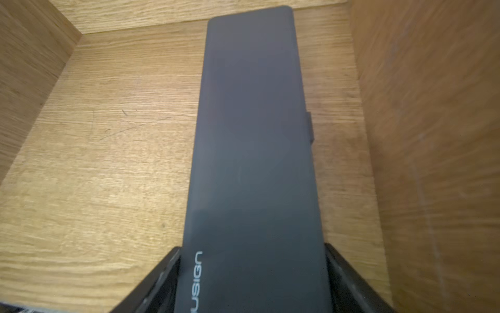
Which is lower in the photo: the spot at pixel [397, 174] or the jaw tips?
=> In the photo, the jaw tips appear lower than the spot at pixel [397, 174].
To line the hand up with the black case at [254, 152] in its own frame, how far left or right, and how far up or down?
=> Move the gripper 3 millimeters right and 46 millimeters up.
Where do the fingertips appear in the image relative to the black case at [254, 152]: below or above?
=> The fingertips appear below the black case at [254, 152] in the image.
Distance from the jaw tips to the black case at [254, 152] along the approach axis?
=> 28 millimeters along the approach axis.
